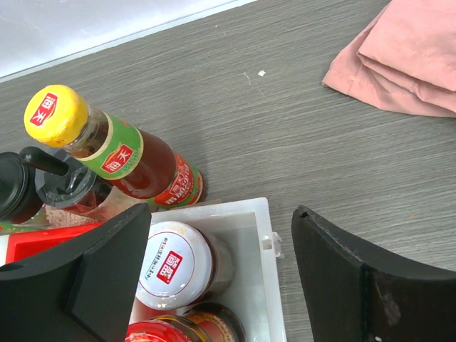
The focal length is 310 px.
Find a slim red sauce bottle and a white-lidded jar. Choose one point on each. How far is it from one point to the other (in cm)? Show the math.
Slim red sauce bottle: pixel (126, 154), depth ≈ 20.1 cm
White-lidded jar: pixel (187, 273), depth ≈ 20.8 cm
Gap in the image plane ≈ 8.9 cm
Depth gap = 20.8 − 20.1 = 0.7 cm
Straight-line distance = √(gap in the image plane² + depth gap²) = √(8.9² + 0.7²) = 8.9 cm
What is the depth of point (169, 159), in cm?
24.5
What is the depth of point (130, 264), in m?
0.123
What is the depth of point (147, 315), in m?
0.236
